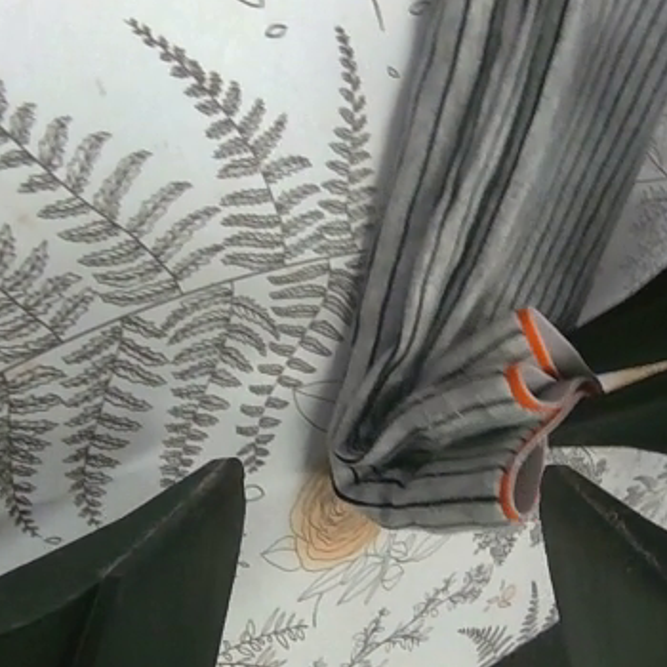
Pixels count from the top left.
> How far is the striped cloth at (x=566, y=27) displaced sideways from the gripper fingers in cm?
4.2 cm right
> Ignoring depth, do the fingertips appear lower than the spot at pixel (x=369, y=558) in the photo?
no
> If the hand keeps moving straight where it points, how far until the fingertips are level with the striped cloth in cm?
10.0 cm
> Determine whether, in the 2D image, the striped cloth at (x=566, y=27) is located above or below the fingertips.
above
